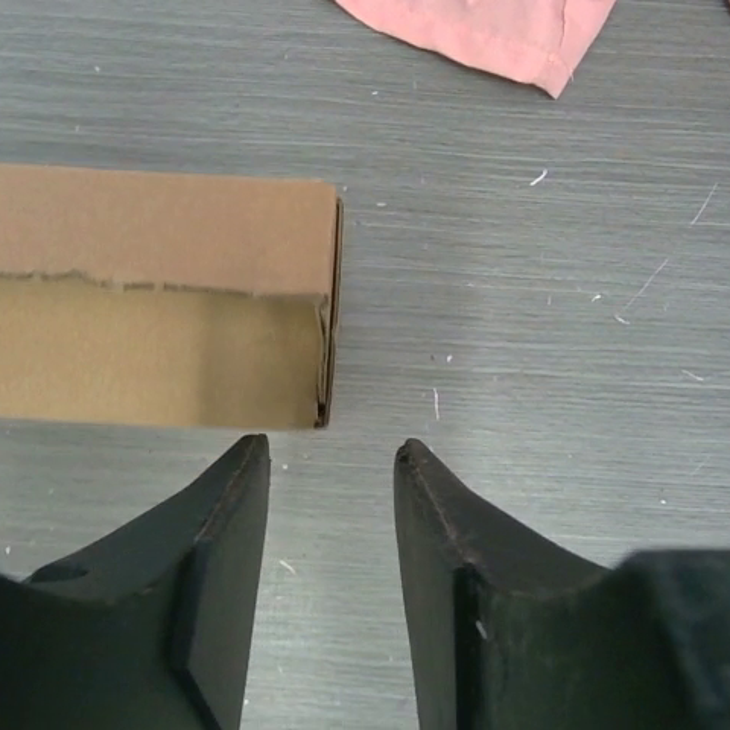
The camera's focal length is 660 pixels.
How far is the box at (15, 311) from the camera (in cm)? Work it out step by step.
Actual size ≈ 6.2 cm
Edges: (10, 416), (24, 166)
Size in the image = √((24 − 10)² + (416 − 166)²) = 250 px
Depth = focal length × actual size ÷ size in the image = 660 × 6.2 ÷ 250 = 16.4 cm
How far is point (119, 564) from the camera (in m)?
0.08
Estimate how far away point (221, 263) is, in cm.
15.0
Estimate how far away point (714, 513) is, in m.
0.34
